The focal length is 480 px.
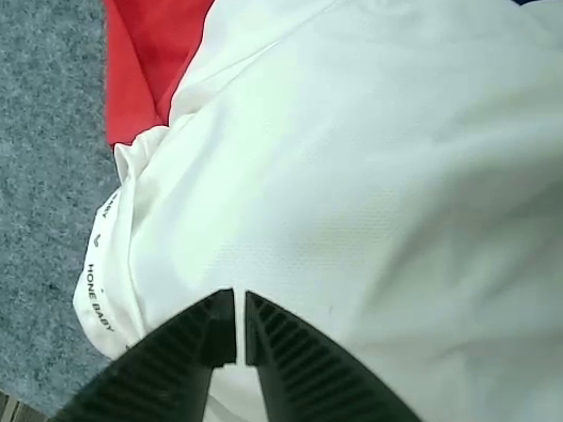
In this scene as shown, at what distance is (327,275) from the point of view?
146 millimetres

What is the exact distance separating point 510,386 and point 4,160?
259 mm

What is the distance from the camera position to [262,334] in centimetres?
10.9

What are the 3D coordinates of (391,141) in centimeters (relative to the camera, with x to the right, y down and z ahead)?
(3.4, -2.1, 15.0)

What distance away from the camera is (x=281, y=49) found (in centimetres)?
17.3

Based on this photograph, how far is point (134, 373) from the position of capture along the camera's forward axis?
0.094 meters

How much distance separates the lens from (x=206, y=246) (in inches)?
6.10

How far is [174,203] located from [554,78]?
0.414 feet

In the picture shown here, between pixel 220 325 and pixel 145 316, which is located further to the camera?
pixel 145 316

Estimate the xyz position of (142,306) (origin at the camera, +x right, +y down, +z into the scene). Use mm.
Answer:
(-48, 33, 164)

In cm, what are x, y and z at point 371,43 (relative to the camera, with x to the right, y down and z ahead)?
(3.0, -5.7, 16.6)

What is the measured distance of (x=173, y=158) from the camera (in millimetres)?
181

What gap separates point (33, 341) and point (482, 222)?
24.6 cm

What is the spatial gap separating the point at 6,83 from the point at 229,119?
150mm

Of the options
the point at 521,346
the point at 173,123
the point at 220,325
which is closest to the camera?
the point at 220,325

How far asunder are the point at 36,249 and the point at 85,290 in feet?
0.344

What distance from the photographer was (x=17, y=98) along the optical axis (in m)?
0.249

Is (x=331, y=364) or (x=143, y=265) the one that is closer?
(x=331, y=364)

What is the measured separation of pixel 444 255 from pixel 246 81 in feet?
0.298

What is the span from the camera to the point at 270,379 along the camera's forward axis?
9.9 centimetres

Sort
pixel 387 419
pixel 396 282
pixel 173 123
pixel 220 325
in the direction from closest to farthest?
pixel 387 419, pixel 220 325, pixel 396 282, pixel 173 123

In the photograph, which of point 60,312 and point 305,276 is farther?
point 60,312

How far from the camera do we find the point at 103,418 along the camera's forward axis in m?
0.083
